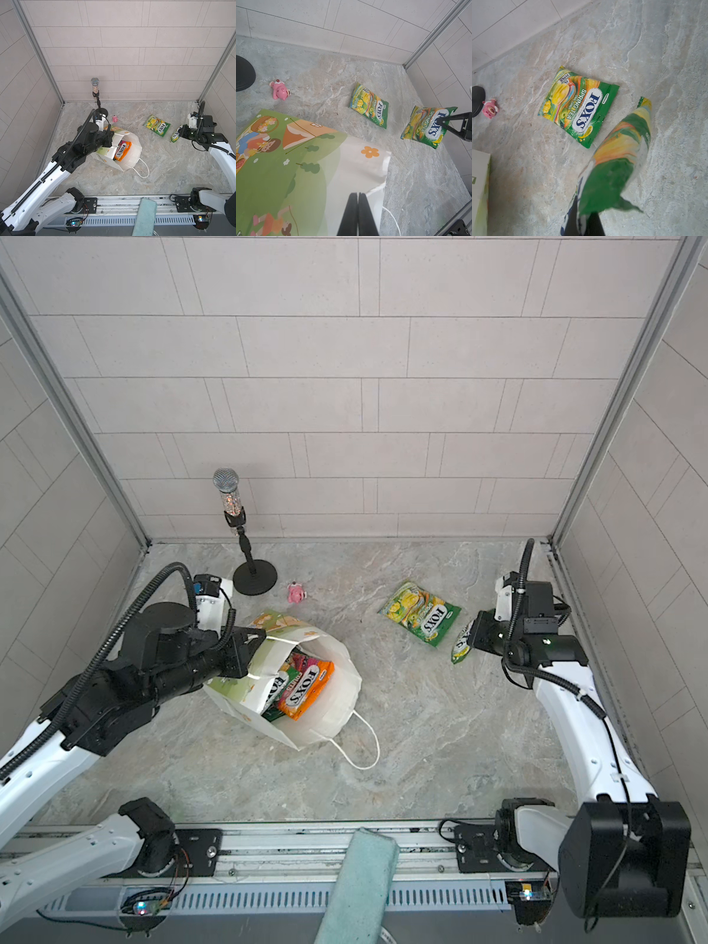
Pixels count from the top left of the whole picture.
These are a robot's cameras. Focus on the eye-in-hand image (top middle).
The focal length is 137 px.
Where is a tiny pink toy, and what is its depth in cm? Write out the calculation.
Position in the image: (280, 92)
Opposite edges: (277, 79), (282, 100)
Apparent span = √((282 − 277)² + (100 − 79)²) = 22 px
Physical span ≈ 6.2 cm
Distance = focal length × physical span / apparent span = 137 × 6.2 / 22 = 38.6 cm
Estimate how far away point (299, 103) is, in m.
0.428
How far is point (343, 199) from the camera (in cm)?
16.0
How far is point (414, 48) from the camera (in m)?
0.770
